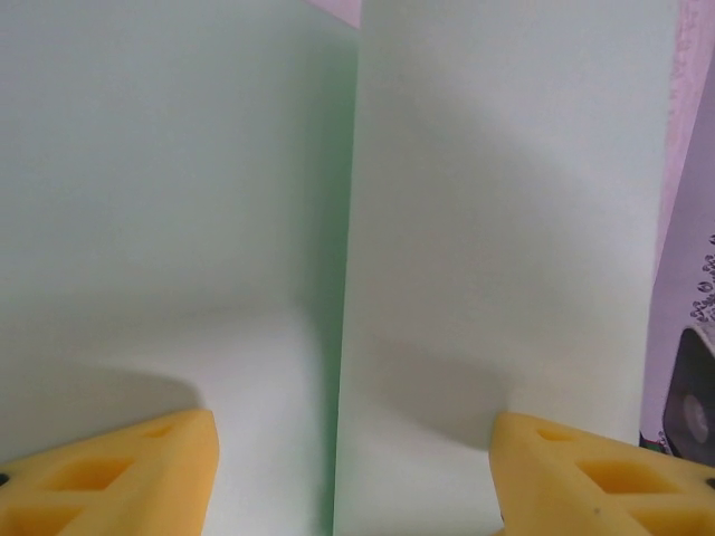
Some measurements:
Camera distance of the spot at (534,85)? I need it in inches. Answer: 3.4
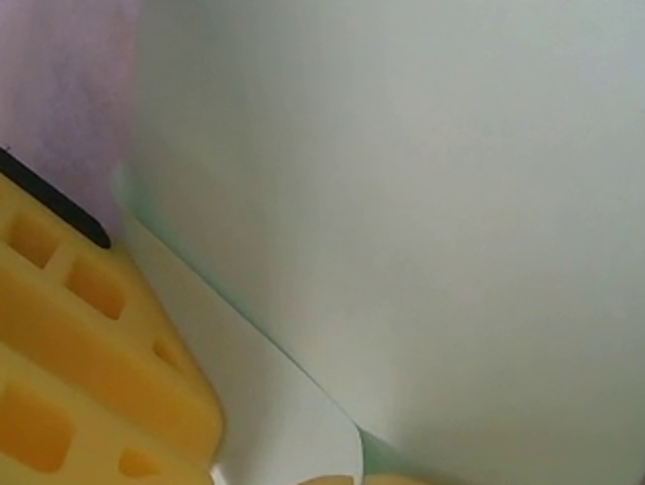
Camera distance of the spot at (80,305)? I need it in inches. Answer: 4.3
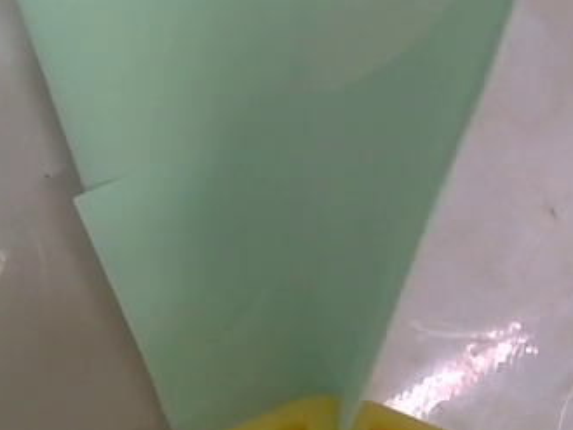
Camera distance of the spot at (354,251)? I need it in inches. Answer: 3.9
